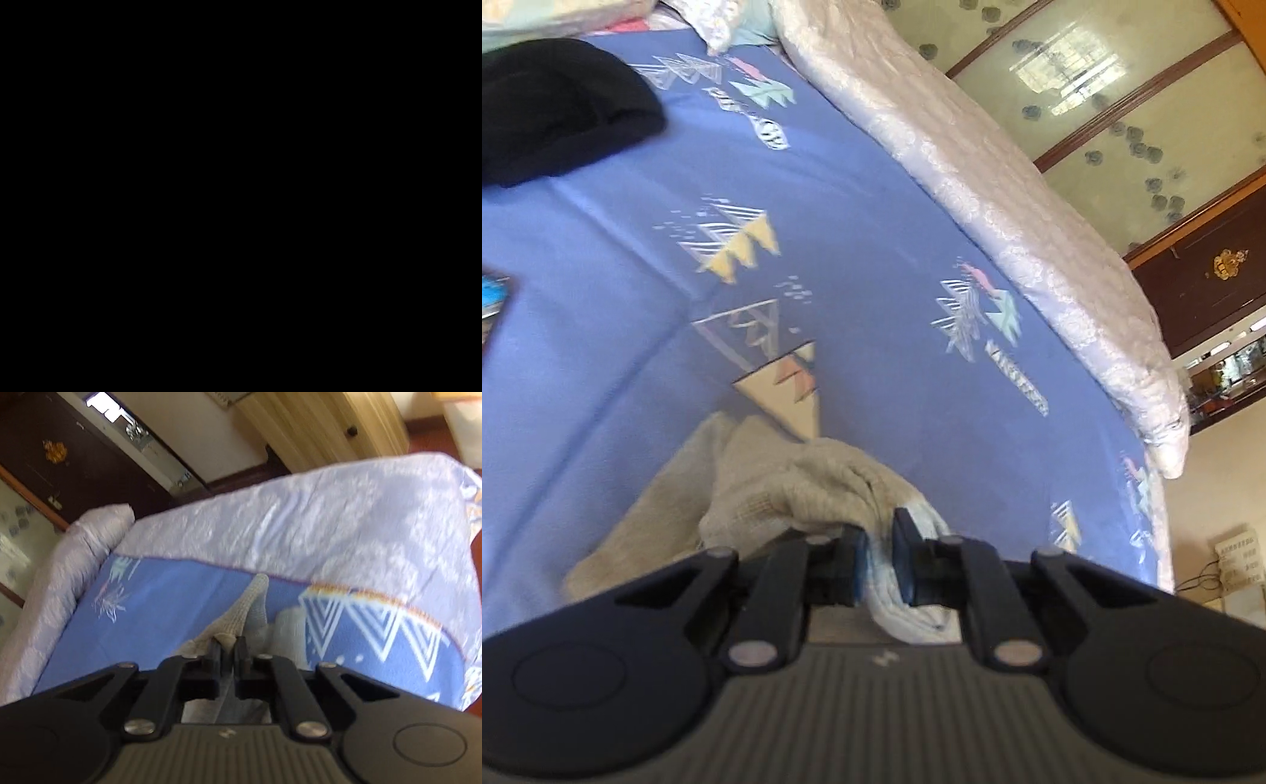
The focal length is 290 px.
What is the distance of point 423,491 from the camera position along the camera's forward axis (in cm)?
23.0

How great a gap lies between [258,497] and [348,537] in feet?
0.645

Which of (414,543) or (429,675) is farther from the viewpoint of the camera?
(414,543)

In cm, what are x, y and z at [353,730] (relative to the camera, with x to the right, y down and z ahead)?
(2.5, 3.1, 5.5)

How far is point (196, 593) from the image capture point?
14.63 inches

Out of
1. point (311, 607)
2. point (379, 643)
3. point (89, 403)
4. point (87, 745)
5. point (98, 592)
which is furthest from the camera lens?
point (89, 403)

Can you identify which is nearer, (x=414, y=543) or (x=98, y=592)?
(x=414, y=543)

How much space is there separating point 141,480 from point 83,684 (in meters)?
2.636

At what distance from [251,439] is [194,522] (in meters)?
1.103

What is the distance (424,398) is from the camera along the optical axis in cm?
77.5

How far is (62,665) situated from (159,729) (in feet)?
2.474

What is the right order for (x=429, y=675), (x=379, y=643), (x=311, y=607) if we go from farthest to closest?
(x=311, y=607), (x=379, y=643), (x=429, y=675)

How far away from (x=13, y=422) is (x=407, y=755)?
2.744m

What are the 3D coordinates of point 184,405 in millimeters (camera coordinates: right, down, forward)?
(-303, -1005, 1368)

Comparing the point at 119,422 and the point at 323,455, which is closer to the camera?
the point at 323,455

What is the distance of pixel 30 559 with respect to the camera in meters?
1.698

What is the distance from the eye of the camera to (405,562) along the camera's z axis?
0.208 metres

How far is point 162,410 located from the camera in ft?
4.852

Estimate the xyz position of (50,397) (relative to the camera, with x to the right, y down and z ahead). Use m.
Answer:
(-1.637, -1.638, 1.713)

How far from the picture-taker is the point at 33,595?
1.066m

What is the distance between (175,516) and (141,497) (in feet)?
6.574

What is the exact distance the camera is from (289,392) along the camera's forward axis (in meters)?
0.708

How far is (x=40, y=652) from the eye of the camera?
741 millimetres
